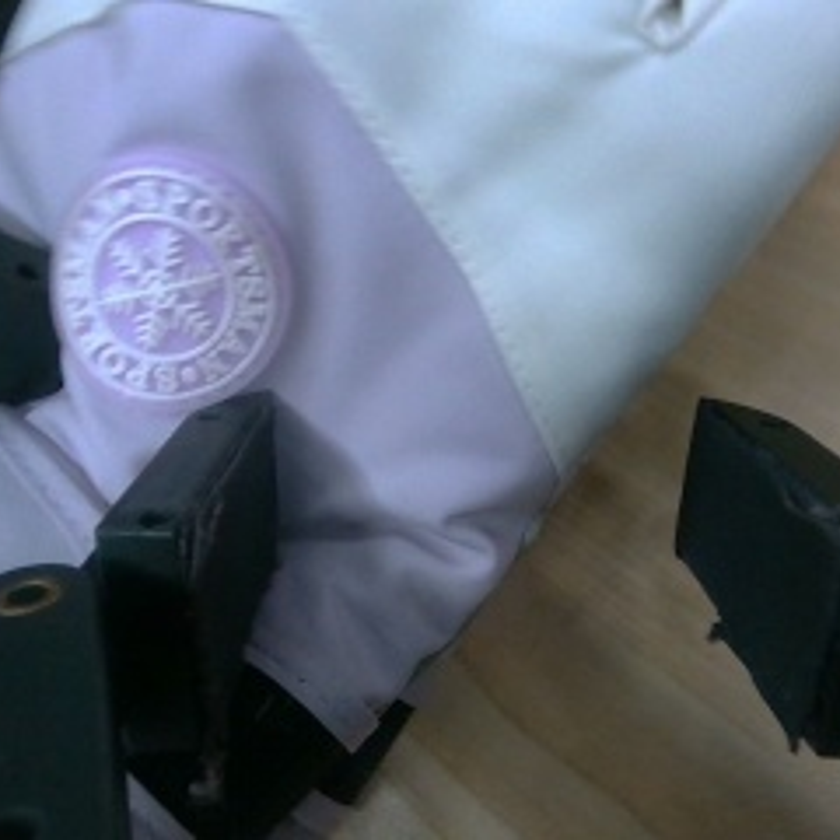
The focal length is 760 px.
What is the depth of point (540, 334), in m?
0.100
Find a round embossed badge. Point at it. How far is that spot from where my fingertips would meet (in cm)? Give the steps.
Where the fingertips would meet: at (464, 463), depth ≈ 11.2 cm
Round embossed badge: at (173, 267), depth ≈ 10.2 cm
Forward = object depth - fingertip depth = 10.2 - 11.2 = -1.0 cm
Right of the fingertips ≈ -4.0 cm
Down from the fingertips ≈ -2.7 cm
Straight-line distance = sqrt(forward^2 + right^2 + down^2) = sqrt((-1.0)^2 + (-4.0)^2 + (-2.7)^2) = 4.9 cm
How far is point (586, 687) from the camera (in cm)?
11.5
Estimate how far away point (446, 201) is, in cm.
9.9
